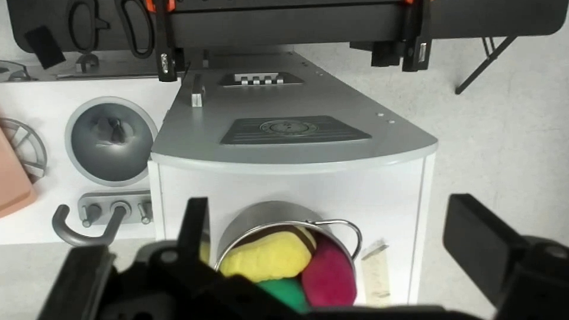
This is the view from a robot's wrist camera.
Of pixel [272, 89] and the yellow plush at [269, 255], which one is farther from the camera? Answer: Pixel [272, 89]
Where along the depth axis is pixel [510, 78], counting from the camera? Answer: 123.1 cm
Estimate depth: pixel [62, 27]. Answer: 44.1 cm
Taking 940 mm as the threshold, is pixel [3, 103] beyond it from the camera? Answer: No
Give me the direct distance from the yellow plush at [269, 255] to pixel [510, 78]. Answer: 111.9 cm
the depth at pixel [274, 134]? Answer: 40.1 cm
